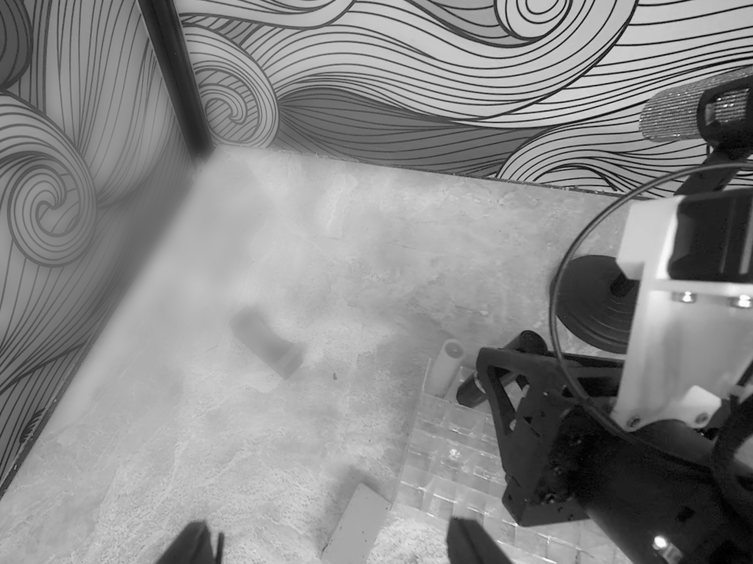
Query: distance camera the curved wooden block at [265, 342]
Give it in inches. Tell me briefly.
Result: I'd estimate 15.1 in.
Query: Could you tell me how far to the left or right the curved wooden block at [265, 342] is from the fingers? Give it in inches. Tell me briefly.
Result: Something like 2.6 in left.
